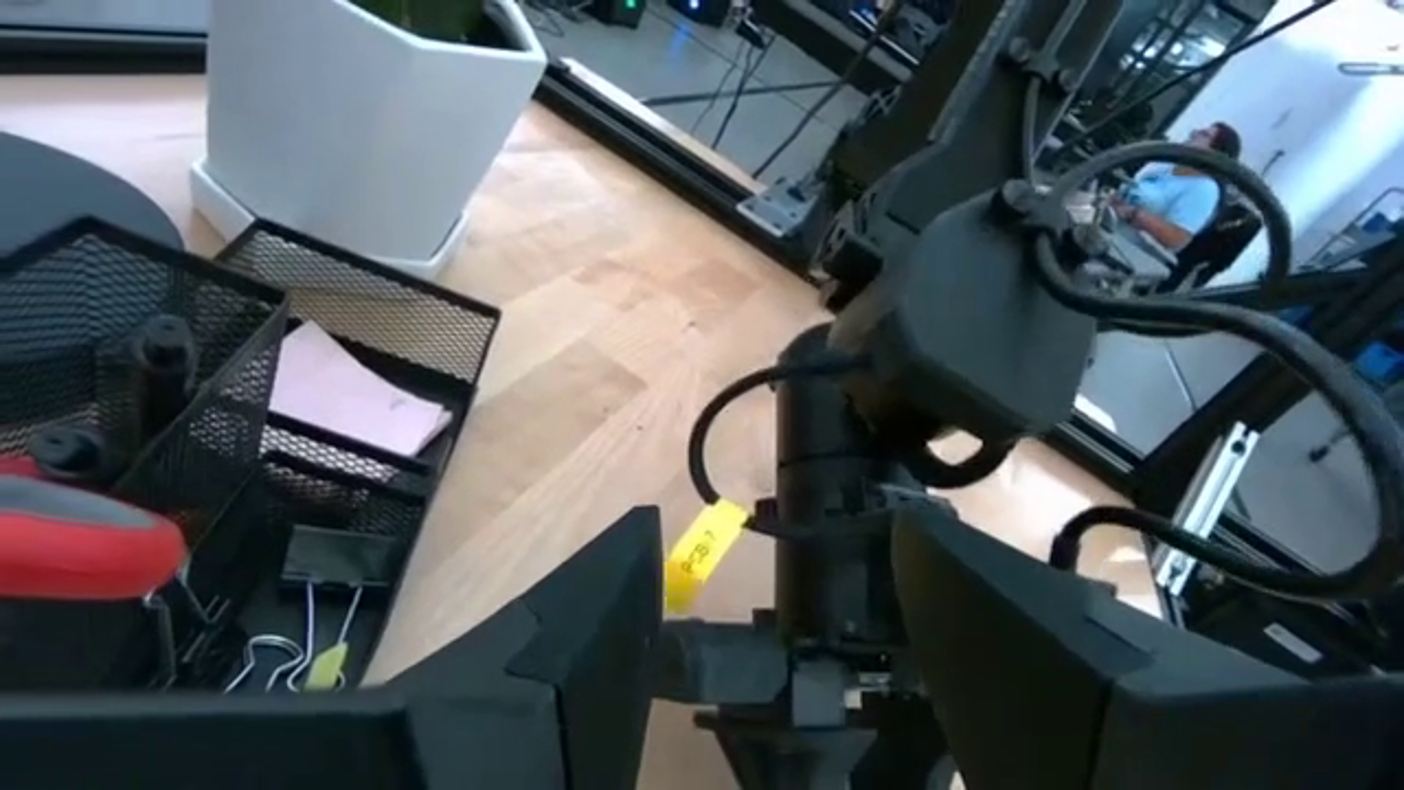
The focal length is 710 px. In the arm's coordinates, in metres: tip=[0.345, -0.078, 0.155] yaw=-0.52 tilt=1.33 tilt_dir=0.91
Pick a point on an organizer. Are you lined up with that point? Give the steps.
Organizer: at (91, 281)
Where the gripper would land, going straight down: below the image
Offset right in the image ~ -0.145 m
Offset up in the image ~ 0.084 m
Image right, in the arm's axes = (cos(yaw), sin(yaw)) = (cos(-0.52), sin(-0.52)) = (0.868, -0.497)
Image up, in the arm's axes = (-sin(yaw), cos(yaw)) = (0.497, 0.868)
Move = offset right * image right + offset up * image up = -0.145 * (0.868, -0.497) + 0.084 * (0.497, 0.868) = (-0.084, 0.145) m
Goal = tip + move = (0.345, -0.078) + (-0.084, 0.145) = (0.261, 0.067) m
Length of the move = sqrt((-0.084)**2 + 0.145**2) = 0.168 m
Lined up (within 0.02 m)? 0.168 >= 0.02, so no
